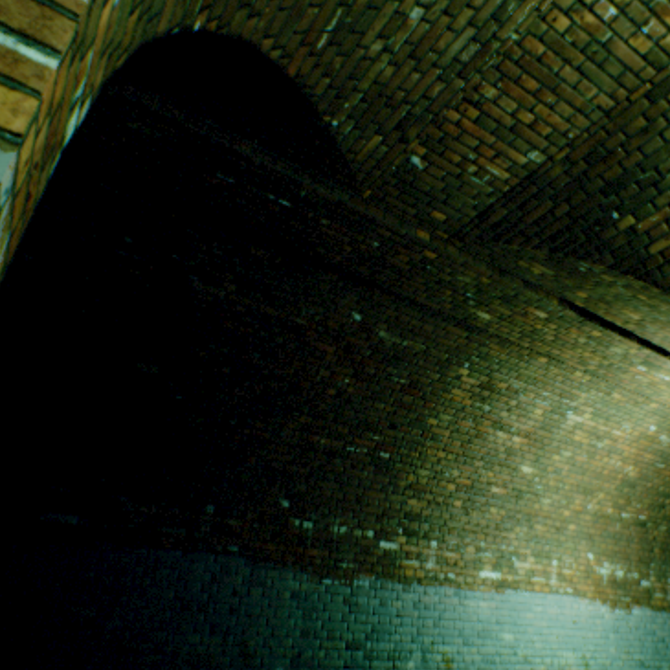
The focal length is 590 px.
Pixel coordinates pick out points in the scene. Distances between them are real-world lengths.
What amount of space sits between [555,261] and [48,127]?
439 centimetres

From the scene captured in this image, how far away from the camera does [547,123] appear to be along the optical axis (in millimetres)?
3910

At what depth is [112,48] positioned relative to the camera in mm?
1676

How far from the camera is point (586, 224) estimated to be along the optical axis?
14.5 feet

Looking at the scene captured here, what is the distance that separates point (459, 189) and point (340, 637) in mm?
4672

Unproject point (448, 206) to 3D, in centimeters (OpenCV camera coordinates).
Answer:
(93, -99, 471)

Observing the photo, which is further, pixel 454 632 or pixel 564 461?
pixel 564 461

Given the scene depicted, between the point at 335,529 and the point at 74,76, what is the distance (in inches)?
228

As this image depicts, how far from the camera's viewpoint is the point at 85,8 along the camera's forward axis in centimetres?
118

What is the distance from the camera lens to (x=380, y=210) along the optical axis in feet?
15.8

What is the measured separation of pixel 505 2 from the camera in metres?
3.24

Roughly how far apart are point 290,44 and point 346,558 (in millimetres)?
5135

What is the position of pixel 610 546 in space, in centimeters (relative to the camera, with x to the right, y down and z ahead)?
(431, 329, 837)

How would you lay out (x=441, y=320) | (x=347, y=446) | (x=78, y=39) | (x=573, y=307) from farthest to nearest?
(x=347, y=446) > (x=441, y=320) > (x=573, y=307) > (x=78, y=39)

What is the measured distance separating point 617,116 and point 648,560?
7.85 meters

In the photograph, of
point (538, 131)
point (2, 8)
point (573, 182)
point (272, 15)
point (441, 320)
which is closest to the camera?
point (2, 8)

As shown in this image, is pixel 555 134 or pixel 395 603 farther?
pixel 395 603

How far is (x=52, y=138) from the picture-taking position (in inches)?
53.4

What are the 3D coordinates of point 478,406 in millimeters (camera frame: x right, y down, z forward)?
(1811, 909, 7062)

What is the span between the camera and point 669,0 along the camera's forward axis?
313 centimetres

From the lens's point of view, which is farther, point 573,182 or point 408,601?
point 408,601

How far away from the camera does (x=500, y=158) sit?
422cm

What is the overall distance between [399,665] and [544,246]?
188 inches
